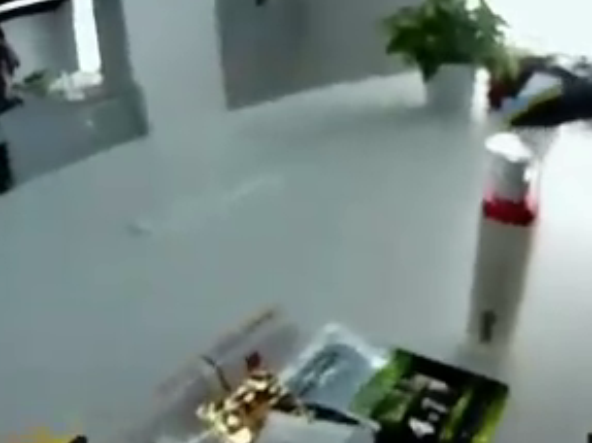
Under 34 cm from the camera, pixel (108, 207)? No.
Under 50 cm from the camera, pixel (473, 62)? No.
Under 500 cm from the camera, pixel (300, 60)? Yes.
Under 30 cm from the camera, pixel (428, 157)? No.
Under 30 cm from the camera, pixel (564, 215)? No.
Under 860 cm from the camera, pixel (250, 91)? Yes.
